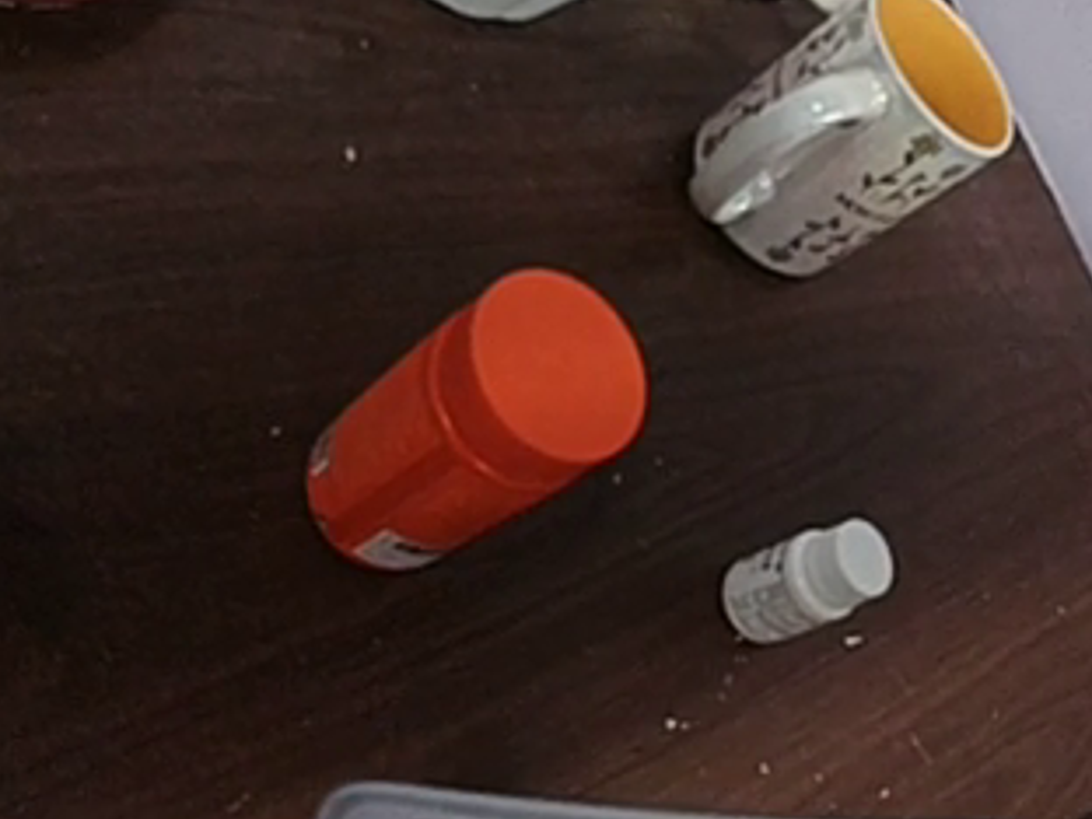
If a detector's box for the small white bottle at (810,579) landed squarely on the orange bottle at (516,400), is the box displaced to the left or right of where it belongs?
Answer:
left
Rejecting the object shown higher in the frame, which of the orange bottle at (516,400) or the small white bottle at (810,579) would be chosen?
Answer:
the small white bottle
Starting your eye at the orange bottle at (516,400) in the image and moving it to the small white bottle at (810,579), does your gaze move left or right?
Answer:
right
